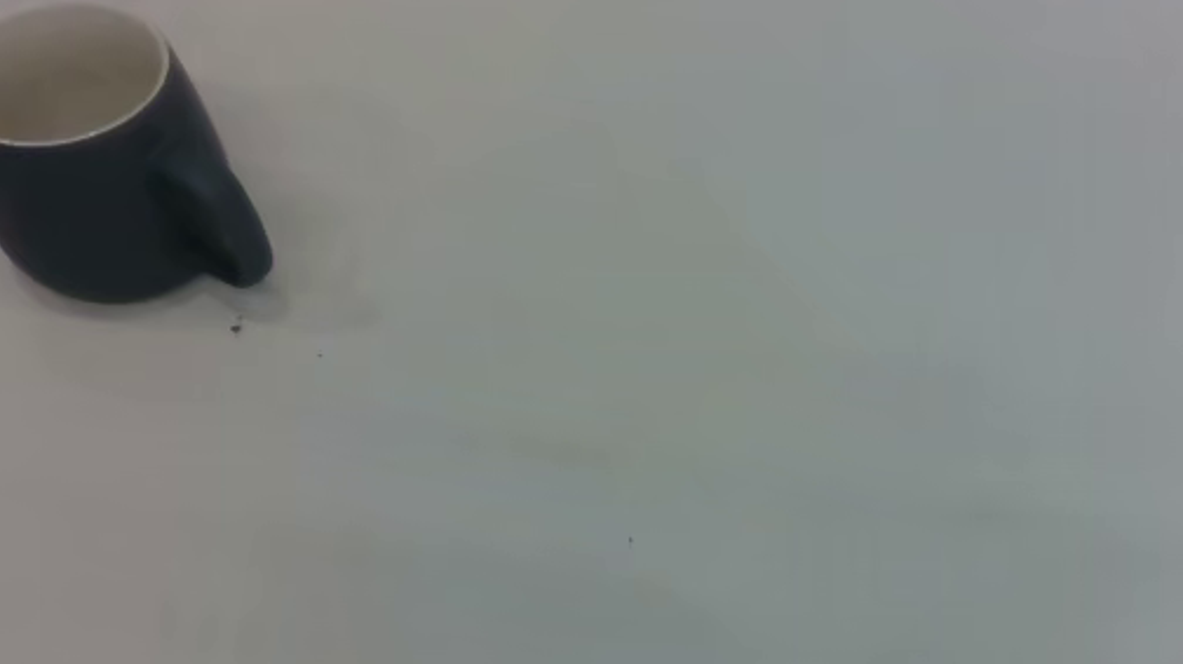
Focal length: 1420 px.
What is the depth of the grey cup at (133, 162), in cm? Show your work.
Real span ≈ 10.8 cm
Endpoints: (133, 17), (133, 301)
Span in pixels = 301 − 17 = 284 px
Distance = focal length × real span / span in pixels = 1420 × 10.8 / 284 = 54.0 cm
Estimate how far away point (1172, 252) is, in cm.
62.8
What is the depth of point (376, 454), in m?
0.55
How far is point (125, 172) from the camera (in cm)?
52.3
